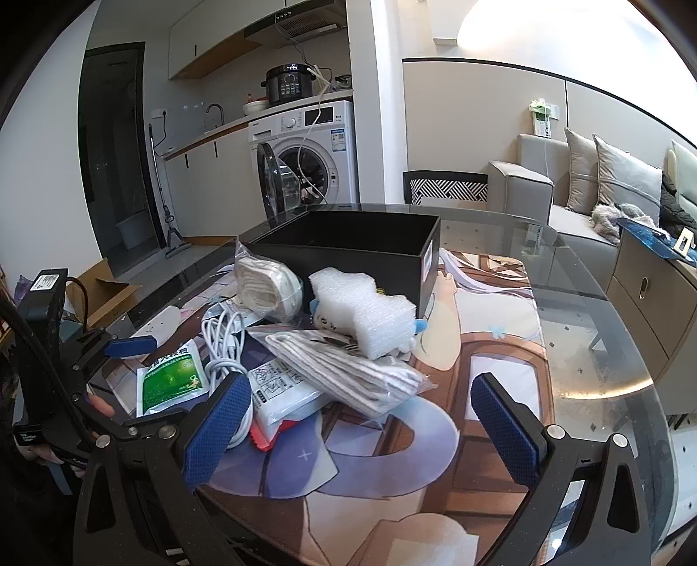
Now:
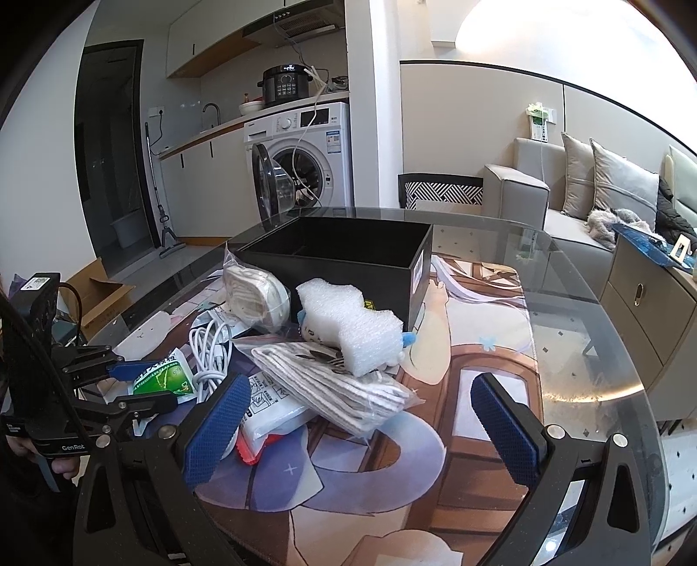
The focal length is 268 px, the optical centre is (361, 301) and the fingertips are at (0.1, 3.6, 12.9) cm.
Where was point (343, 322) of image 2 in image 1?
[357, 307]
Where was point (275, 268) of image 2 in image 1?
[287, 259]
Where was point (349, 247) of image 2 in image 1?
[358, 239]
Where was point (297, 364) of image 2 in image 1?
[312, 349]
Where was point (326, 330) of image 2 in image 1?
[340, 316]
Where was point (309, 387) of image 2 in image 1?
[324, 371]
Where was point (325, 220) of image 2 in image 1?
[334, 214]
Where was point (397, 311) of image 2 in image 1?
[410, 295]
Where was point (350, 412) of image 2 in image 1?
[365, 394]
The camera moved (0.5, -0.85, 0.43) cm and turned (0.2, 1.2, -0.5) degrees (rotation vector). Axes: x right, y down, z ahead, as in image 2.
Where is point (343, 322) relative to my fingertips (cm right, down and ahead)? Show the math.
Match in image 1: (357, 307)
Lens distortion: small
Corrected for the turn = (357, 307) rotated by (-0.2, -1.2, 0.5) degrees = (351, 308)
Disparity in y = 308 - 322 = -14 px
Pixels from centre = 308 - 301 = 7 px
Depth = (focal length × move down - pixels from centre × move ahead) / disparity = (268 × (-0.85) - 7 × 0.43) / (-14) = (-227.8 - 3.01) / (-14) = -230.81 / (-14) = 16.5 cm
Right of the camera = (x - centre x) × depth / focal length = (343 - 361) × 16.5 / 268 = -1.1 cm
Down from the camera = (y - centre y) × depth / focal length = (322 - 301) × 16.5 / 268 = 1.3 cm
From the fingertips = (right, down, depth) - fingertips = (-1.1, 1.3, 16.5) - (0.1, 3.6, 12.9) = (-1.2, -2.3, 3.6) cm
If I closed now, would that point be between the fingertips? no
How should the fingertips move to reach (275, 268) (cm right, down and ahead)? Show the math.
Match in image 1: (287, 259)
Lens distortion: small
Corrected for the turn = (287, 259) rotated by (-0.2, -1.2, 0.5) degrees = (281, 259)
Disparity in y = 259 - 268 = -9 px, too small to triangulate
Estimated depth ≈ 23.5 cm
Right of the camera ≈ -7.9 cm
Down from the camera ≈ -3.0 cm
From the fingertips = (right, down, depth) - fingertips = (-7.9, -3.0, 23.5) - (0.1, 3.6, 12.9) = (-8.0, -6.6, 10.6) cm
If I closed now, would that point be between the fingertips? no
